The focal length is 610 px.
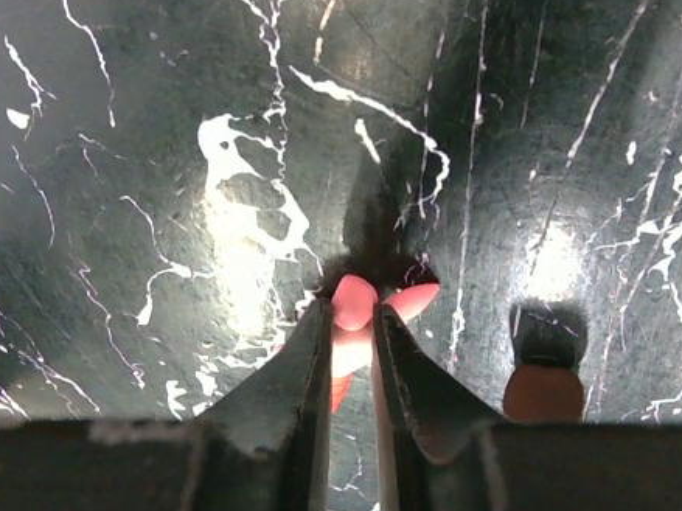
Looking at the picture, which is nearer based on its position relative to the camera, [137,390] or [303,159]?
[303,159]

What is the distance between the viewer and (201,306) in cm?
18.8

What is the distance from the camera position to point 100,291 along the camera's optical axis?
7.82 inches

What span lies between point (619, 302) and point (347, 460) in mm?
131

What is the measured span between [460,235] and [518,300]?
0.080 ft

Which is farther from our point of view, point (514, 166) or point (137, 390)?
point (137, 390)

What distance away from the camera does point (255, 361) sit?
202mm

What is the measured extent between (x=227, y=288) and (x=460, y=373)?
0.072 metres

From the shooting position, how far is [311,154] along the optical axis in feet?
0.441

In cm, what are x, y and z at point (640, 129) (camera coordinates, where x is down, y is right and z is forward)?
(-2.3, 5.5, 10.8)

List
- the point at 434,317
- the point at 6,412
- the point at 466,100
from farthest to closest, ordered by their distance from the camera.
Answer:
the point at 6,412
the point at 434,317
the point at 466,100

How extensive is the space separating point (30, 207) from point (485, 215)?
0.425ft

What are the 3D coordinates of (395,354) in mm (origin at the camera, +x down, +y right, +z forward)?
(17, 10, 107)

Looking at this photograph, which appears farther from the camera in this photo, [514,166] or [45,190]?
[45,190]

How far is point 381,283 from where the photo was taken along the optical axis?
15.8 cm

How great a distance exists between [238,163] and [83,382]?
0.502 ft

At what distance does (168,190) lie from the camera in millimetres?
156

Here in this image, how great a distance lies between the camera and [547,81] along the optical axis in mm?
107

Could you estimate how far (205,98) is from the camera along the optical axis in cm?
13.2

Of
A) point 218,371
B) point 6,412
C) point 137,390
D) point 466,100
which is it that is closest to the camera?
point 466,100

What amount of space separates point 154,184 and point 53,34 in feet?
0.135

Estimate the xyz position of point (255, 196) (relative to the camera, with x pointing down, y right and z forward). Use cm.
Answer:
(-1.4, -2.1, 14.8)

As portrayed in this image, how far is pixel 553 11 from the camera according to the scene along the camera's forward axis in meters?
0.098
